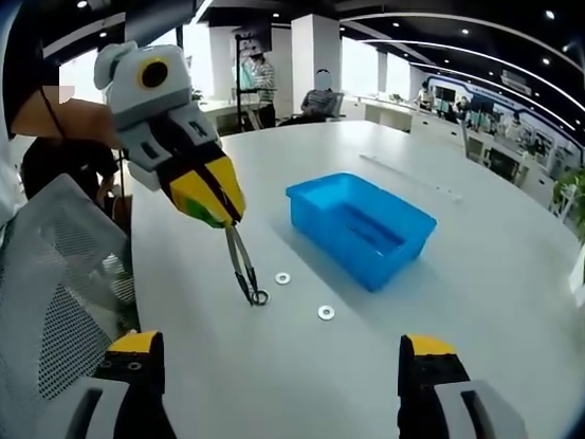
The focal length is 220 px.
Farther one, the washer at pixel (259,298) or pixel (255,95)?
pixel (255,95)

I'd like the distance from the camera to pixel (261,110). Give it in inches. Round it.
approx. 97 inches

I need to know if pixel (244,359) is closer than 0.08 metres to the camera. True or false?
false

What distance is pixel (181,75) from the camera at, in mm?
approx. 144 millimetres

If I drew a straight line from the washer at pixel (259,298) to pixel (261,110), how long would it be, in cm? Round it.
approx. 266 centimetres

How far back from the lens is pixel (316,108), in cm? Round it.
approx. 231 centimetres

